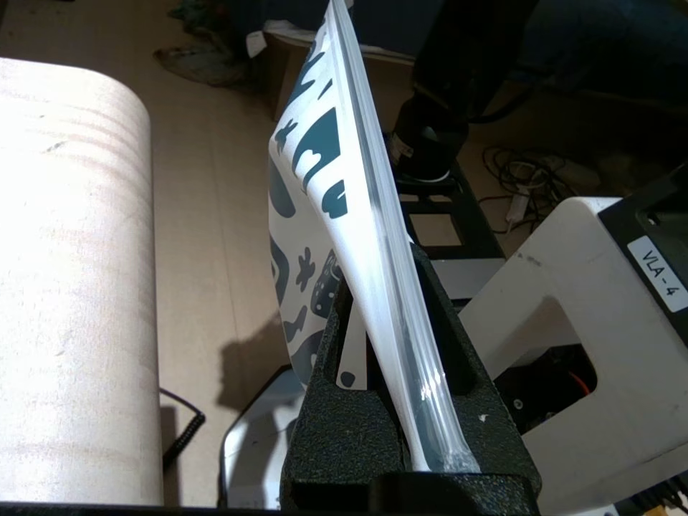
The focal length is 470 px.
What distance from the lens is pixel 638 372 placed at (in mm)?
227

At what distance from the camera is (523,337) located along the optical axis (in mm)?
327

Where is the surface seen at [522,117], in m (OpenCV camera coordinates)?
(0.650, -0.514, 1.708)

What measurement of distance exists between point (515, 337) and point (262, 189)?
1110 mm

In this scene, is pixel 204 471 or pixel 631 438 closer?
pixel 631 438

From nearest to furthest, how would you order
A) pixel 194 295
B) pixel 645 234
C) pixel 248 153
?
pixel 645 234, pixel 194 295, pixel 248 153

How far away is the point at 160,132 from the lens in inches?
53.17

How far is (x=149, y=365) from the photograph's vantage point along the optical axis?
0.649 ft

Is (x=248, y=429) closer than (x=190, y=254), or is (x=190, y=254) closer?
(x=248, y=429)

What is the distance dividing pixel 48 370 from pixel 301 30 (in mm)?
1228

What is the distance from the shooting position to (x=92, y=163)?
0.230 meters

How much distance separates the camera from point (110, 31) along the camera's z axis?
1.552 meters

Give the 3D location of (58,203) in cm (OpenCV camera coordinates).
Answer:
(-12.9, -2.4, 20.8)

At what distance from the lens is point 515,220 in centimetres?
154.8

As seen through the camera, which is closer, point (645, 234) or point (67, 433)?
point (67, 433)

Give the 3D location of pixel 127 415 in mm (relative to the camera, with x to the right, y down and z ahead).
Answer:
(-81, 59, 173)

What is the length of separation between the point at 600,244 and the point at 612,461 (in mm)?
115

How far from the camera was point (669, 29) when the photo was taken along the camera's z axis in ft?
4.619

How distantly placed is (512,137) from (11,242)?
184.3 cm

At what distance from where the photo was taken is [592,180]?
184.9 centimetres

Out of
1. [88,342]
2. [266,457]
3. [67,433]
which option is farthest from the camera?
[266,457]

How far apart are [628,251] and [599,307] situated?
0.113 ft

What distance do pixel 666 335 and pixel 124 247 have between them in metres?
0.255
